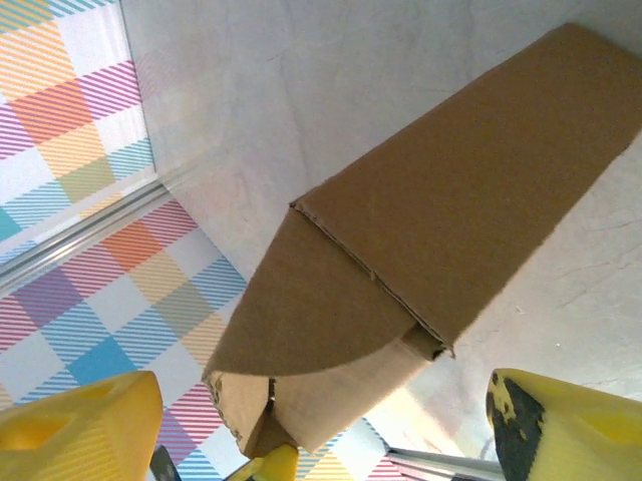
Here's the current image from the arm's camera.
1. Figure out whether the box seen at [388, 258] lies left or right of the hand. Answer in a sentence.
To line up with the box seen at [388, 258], the gripper must shift right.
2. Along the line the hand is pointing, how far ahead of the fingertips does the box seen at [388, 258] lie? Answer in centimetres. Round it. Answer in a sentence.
The approach depth from the fingertips to the box seen at [388, 258] is about 2 centimetres.
